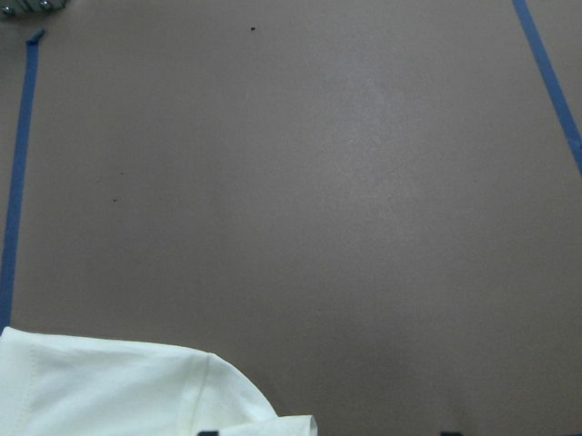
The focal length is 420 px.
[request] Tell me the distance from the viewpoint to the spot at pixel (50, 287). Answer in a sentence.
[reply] The z-distance from the camera to the spot at pixel (50, 287) is 28 centimeters.
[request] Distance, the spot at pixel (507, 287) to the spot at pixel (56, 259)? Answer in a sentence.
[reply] The actual distance between the spot at pixel (507, 287) and the spot at pixel (56, 259) is close to 30 centimeters.
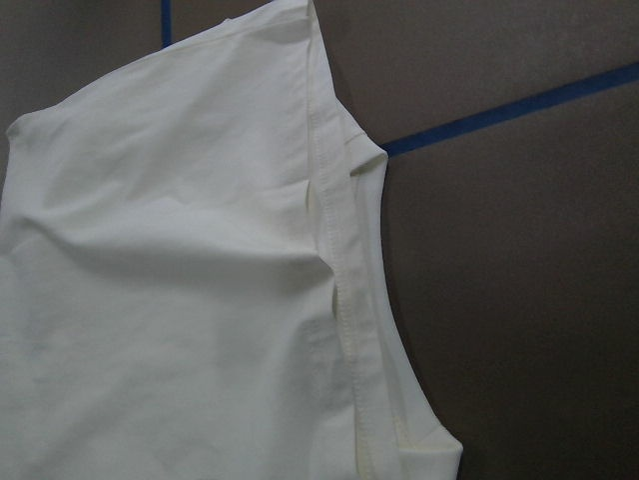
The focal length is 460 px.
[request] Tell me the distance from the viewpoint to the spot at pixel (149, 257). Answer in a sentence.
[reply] The z-distance from the camera to the spot at pixel (149, 257) is 32 centimeters.
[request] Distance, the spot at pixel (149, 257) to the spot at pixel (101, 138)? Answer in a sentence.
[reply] The actual distance between the spot at pixel (149, 257) and the spot at pixel (101, 138) is close to 13 centimeters.
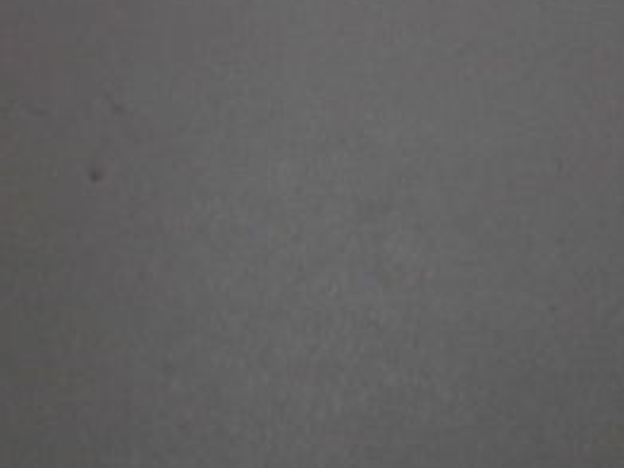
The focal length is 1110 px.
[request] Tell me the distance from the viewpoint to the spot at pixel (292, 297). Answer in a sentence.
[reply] The z-distance from the camera to the spot at pixel (292, 297) is 25 centimeters.
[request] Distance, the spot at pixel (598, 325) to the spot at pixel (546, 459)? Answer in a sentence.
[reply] The actual distance between the spot at pixel (598, 325) and the spot at pixel (546, 459) is close to 4 centimeters.
